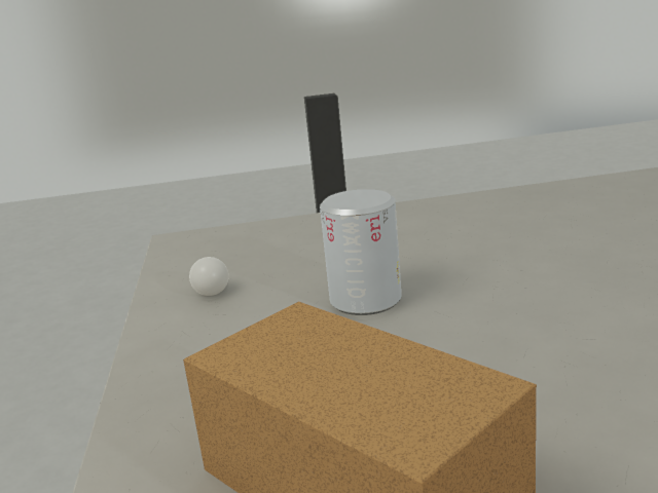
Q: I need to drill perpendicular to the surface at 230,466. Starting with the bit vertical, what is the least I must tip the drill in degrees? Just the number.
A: 90
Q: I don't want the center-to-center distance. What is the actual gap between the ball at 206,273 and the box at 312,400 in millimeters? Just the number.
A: 238
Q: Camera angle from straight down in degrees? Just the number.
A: 69
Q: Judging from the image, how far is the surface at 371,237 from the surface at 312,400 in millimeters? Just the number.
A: 283
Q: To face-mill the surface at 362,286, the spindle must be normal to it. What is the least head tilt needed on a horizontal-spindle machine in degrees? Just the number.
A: 0
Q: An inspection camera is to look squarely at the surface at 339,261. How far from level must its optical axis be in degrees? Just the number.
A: 0
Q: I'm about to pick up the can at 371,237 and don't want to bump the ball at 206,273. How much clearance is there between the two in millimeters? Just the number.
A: 118
